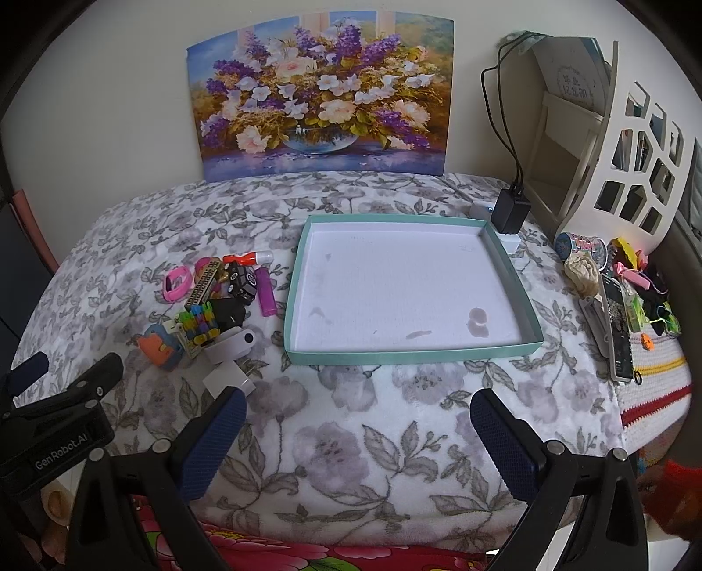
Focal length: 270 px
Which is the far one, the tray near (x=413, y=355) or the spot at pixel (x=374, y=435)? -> the tray near (x=413, y=355)
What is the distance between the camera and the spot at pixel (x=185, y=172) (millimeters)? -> 586 mm
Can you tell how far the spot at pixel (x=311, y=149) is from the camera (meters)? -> 0.524 m
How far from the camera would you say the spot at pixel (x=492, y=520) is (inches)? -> 6.8 in
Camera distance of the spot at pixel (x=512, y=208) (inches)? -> 13.2 in
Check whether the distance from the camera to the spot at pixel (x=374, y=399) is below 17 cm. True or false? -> false
